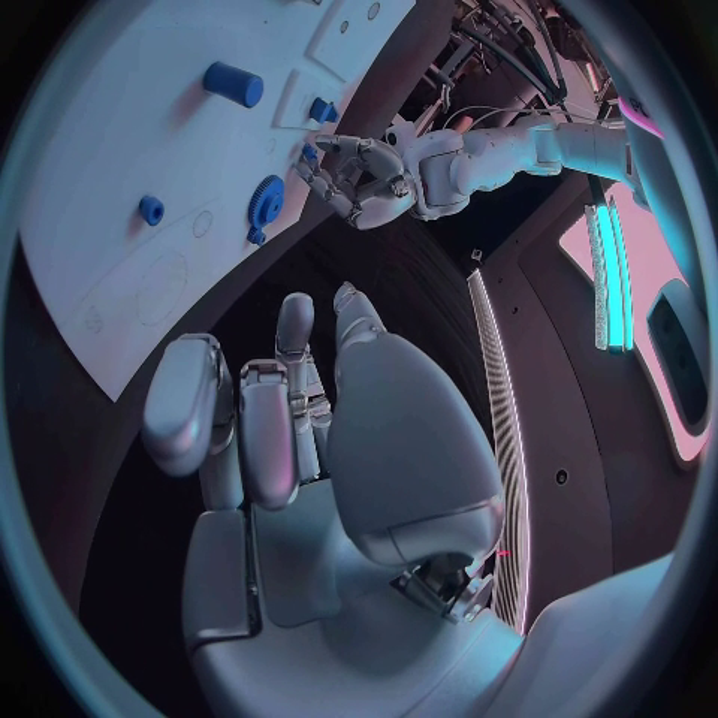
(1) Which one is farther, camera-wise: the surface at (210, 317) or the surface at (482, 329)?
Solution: surface at (482, 329)
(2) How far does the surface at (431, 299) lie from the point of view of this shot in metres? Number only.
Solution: 1.68
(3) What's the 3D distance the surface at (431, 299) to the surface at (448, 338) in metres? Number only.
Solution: 0.31
